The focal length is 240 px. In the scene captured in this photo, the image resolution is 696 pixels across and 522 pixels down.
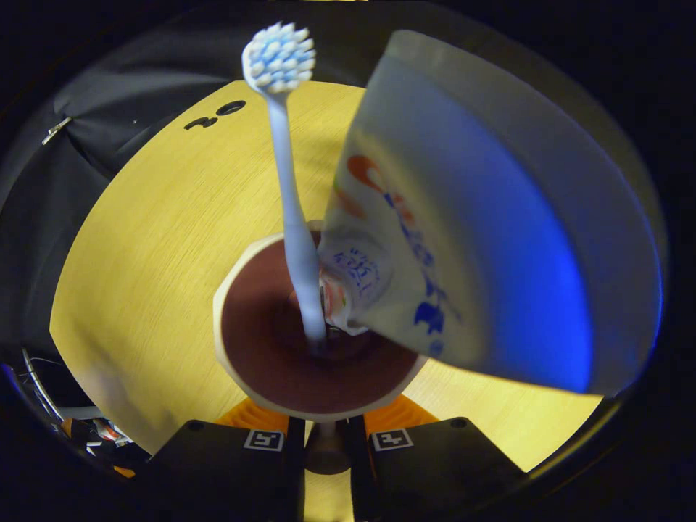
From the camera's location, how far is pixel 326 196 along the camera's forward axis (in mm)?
226

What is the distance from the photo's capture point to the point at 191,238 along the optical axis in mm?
212

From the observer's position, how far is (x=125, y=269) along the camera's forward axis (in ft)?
0.667

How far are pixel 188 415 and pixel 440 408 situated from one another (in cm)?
25.8

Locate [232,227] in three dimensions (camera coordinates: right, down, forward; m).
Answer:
(-0.117, -0.040, 0.216)

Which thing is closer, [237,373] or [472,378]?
[237,373]

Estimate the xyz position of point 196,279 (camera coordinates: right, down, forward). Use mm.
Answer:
(-151, 20, 199)

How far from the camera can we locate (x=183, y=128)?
0.901 feet

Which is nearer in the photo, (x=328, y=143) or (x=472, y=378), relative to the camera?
(x=472, y=378)

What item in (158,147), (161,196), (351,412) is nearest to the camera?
(351,412)

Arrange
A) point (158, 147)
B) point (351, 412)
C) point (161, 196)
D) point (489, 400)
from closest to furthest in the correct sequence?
point (351, 412), point (489, 400), point (161, 196), point (158, 147)

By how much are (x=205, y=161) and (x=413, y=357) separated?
0.335 m

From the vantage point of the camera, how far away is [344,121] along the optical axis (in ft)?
0.863

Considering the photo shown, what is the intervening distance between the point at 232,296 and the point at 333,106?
34.1 centimetres

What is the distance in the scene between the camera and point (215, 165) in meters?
0.243

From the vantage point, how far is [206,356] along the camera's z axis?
6.94 inches

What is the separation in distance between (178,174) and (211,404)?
0.331 m

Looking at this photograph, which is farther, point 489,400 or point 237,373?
point 489,400

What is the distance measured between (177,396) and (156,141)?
0.475 meters

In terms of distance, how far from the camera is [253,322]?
0.092m

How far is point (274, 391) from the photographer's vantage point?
0.240 ft

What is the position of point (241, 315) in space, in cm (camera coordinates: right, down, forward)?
(-4.1, 2.4, 8.2)

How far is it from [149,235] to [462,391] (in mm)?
404
